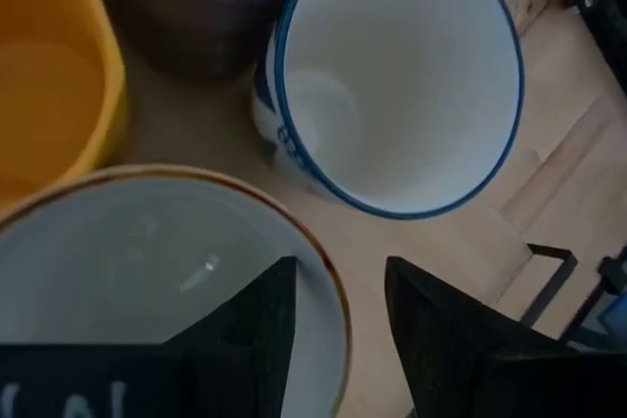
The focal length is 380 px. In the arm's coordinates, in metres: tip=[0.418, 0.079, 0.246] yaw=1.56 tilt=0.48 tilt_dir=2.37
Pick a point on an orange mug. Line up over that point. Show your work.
Orange mug: pixel (19, 105)
Spot straight below the gripper: (270, 246)
Error right in the image ≈ -0.114 m
Error up in the image ≈ 0.067 m
Image right, in the arm's axes = (cos(yaw), sin(yaw)) = (cos(1.56), sin(1.56)) = (0.011, 1.000)
Image up, in the arm's axes = (-sin(yaw), cos(yaw)) = (-1.000, 0.011)
Move = error right × image right + error up × image up = -0.114 × (0.011, 1.000) + 0.067 × (-1.000, 0.011) = (-0.068, -0.113) m
New position = tip + move = (0.418, 0.079) + (-0.068, -0.113) = (0.350, -0.034) m
Distance to move = √((-0.068)² + (-0.113)²) = 0.132 m
Lined up already (within 0.02 m)? 0.132 ≥ 0.02, so no
